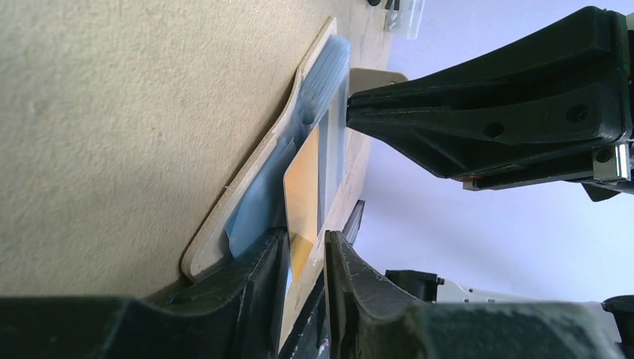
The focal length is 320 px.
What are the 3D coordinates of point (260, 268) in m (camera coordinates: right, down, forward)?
(-0.018, 0.026, 0.098)

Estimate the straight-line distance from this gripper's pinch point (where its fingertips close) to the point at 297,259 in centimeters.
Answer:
2.3

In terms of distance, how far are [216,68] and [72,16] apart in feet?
0.14

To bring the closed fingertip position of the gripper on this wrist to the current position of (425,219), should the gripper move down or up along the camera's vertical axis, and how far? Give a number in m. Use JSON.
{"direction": "down", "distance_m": 0.062}

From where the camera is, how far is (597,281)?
658 millimetres

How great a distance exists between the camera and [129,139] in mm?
65

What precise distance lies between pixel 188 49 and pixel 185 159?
27 millimetres

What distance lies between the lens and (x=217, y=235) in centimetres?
10.4

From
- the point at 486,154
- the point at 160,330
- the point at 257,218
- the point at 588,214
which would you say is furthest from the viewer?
the point at 588,214

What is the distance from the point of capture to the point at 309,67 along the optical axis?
6.25 inches

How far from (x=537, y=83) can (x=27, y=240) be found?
19.9 cm

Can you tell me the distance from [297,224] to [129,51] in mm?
102

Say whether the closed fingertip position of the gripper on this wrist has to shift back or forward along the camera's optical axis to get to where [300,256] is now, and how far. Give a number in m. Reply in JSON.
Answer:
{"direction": "forward", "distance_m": 0.021}

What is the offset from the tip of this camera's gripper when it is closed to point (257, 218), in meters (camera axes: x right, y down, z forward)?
(-0.017, -0.010, -0.025)

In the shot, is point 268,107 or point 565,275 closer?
point 268,107

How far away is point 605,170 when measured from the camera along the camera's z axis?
0.14 metres

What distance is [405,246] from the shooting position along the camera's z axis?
75.5 cm

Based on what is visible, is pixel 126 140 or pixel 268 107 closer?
pixel 126 140

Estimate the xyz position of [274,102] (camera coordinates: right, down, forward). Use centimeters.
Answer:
(-1.9, -3.2, 13.3)

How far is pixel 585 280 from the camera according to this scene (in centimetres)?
66.5

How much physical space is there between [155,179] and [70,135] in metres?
0.02

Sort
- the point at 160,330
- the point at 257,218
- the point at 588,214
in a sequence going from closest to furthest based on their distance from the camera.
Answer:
the point at 160,330, the point at 257,218, the point at 588,214

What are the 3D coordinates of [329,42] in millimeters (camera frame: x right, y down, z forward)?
(5, -75, 175)

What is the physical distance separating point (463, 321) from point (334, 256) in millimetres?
77

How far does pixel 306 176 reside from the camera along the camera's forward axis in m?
0.14

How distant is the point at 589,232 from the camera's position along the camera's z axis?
641mm

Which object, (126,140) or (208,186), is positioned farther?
(208,186)
